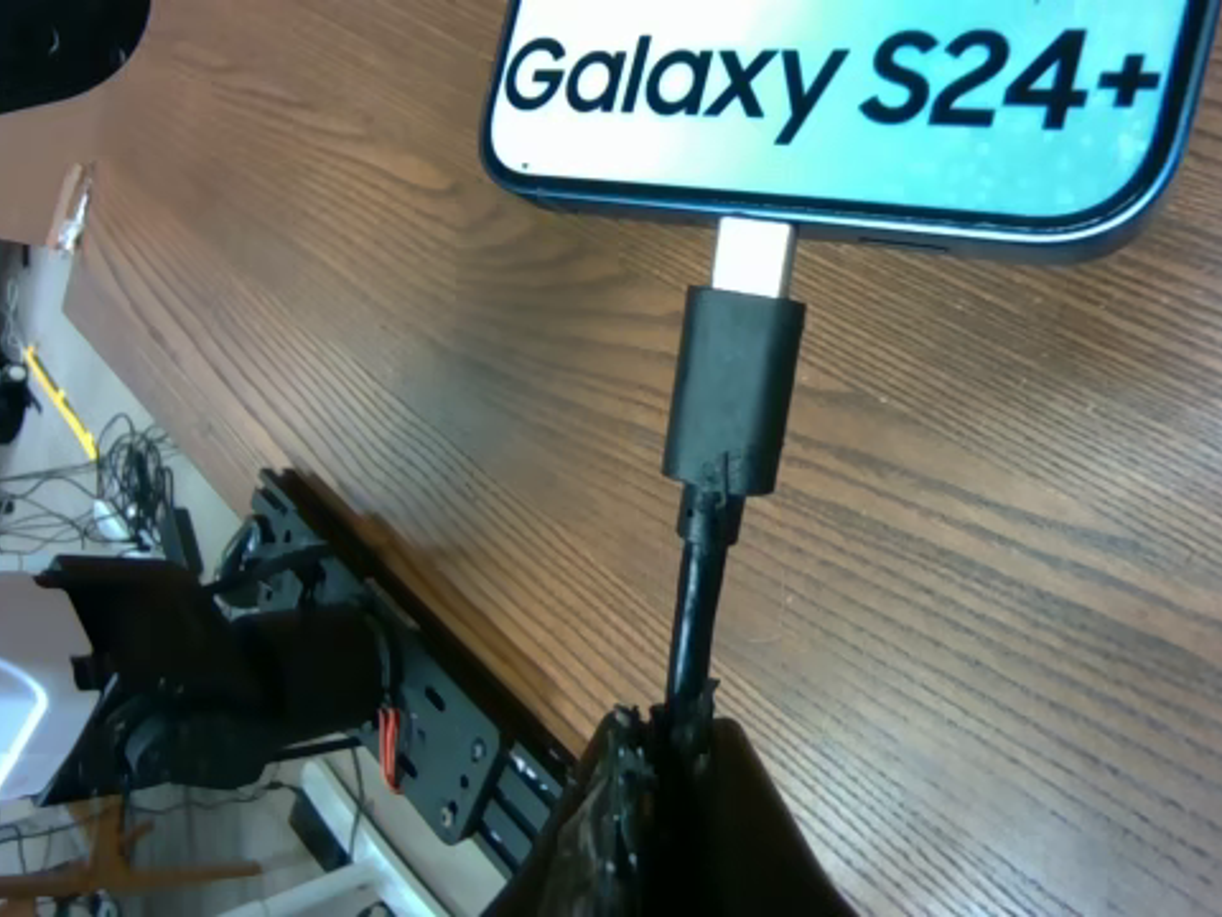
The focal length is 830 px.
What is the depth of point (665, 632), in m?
0.349
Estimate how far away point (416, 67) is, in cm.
45.3
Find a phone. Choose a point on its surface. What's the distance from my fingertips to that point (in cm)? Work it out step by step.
Where the fingertips would meet: pixel (690, 759), depth ≈ 9.5 cm
Phone: pixel (958, 126), depth ≈ 7.8 cm
Forward = object depth − fingertip depth = 7.8 − 9.5 = -1.7 cm
Right of the fingertips ≈ 2.5 cm
Down from the fingertips ≈ -6.6 cm
Total distance = √(forward² + right² + down²) = √((-1.7)² + 2.5² + (-6.6)²) = 7.3 cm
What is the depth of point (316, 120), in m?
0.507
